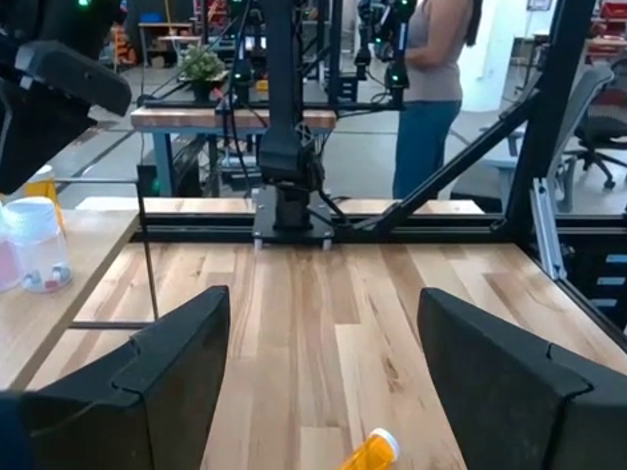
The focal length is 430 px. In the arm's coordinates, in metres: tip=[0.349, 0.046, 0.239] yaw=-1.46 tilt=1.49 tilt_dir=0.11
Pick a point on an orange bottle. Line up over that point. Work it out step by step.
Orange bottle: pixel (375, 450)
Spot straight below the gripper: below the image
Gap right in the image ≈ 0.054 m
Gap up in the image ≈ 0.148 m
Image right, in the arm's axes = (cos(yaw), sin(yaw)) = (cos(-1.46), sin(-1.46)) = (0.111, -0.994)
Image up, in the arm's axes = (-sin(yaw), cos(yaw)) = (0.994, 0.111)
Move = gap right * image right + gap up * image up = 0.054 * (0.111, -0.994) + 0.148 * (0.994, 0.111) = (0.153, -0.037) m
Goal = tip + move = (0.349, 0.046) + (0.153, -0.037) = (0.502, 0.009) m
Distance to move = sqrt(0.153^2 + (-0.037)^2) = 0.157 m
Lined up already (within 0.02 m)? 0.157 >= 0.02, so no
